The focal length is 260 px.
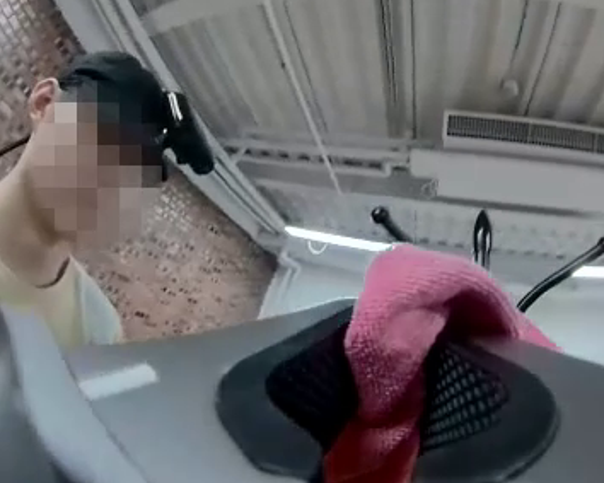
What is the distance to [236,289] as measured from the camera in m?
3.577

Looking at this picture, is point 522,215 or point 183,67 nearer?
point 522,215

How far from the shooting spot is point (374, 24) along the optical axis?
1.009 m

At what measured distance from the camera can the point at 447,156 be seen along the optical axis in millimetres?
1285

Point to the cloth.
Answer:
(408, 318)

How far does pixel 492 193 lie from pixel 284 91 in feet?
5.630

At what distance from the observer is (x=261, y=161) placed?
2.223m

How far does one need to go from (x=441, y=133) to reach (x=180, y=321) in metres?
3.075

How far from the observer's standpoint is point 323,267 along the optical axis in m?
3.838

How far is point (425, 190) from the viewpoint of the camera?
1.539 metres

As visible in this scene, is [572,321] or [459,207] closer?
[459,207]

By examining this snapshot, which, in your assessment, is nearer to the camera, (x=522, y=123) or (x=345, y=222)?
(x=522, y=123)

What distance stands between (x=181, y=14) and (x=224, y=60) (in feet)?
1.868

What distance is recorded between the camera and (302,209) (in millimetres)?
3633

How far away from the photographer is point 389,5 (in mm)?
877

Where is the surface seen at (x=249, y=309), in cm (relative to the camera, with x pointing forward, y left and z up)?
(390.7, 75.1, -96.8)

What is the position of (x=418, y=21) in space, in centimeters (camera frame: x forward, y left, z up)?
(87.7, -50.6, 108.3)

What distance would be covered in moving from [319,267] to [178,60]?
3.013 metres
